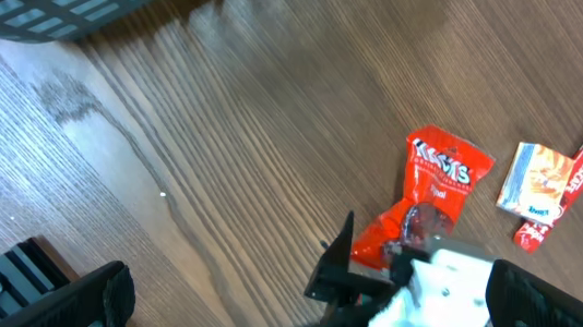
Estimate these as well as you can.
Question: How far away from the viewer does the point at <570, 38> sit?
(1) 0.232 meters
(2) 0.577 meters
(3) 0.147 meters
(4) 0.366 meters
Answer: 4

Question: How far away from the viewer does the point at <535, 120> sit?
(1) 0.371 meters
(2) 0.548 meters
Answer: 1

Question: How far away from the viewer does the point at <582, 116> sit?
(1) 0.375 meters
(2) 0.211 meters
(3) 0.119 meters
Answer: 1

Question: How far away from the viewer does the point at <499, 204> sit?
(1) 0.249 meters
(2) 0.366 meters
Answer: 2

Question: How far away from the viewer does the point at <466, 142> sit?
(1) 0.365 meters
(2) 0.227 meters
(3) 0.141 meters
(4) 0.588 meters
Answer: 1

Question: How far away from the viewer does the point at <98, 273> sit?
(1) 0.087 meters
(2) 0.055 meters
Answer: 1

